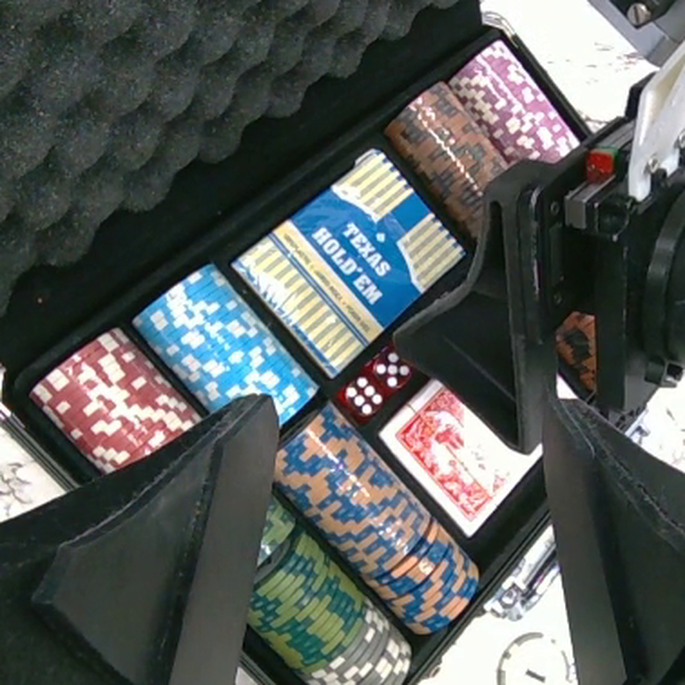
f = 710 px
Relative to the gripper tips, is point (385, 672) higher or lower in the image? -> In the image, point (385, 672) appears lower than the gripper tips.
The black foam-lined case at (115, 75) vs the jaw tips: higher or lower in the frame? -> The black foam-lined case at (115, 75) is higher in the frame.
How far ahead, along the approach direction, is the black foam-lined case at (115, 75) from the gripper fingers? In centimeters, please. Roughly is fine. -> Around 11 centimeters to go.
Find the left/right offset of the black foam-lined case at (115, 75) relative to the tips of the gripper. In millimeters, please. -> About 88 millimeters to the left.
